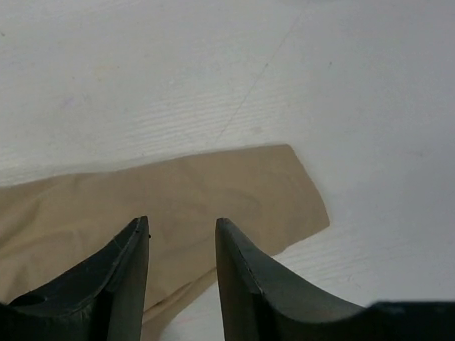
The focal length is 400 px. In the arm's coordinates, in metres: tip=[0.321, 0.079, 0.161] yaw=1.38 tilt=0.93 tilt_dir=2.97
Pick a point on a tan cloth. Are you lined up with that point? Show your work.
Tan cloth: at (0, 241)
Spot straight below the gripper: (188, 213)
Gap right in the picture ≈ -0.144 m
Gap up in the picture ≈ -0.022 m
Picture right, in the arm's axes = (cos(yaw), sin(yaw)) = (cos(1.38), sin(1.38)) = (0.190, 0.982)
Picture up, in the arm's axes = (-sin(yaw), cos(yaw)) = (-0.982, 0.190)
Move = gap right × picture right + gap up × picture up = -0.144 × (0.190, 0.982) + (-0.022) × (-0.982, 0.190) = (-0.006, -0.146) m
Goal = tip + move = (0.321, 0.079) + (-0.006, -0.146) = (0.315, -0.067) m
Distance to move = √((-0.006)² + (-0.146)²) = 0.146 m
Lined up (within 0.02 m)? 0.146 ≥ 0.02, so no
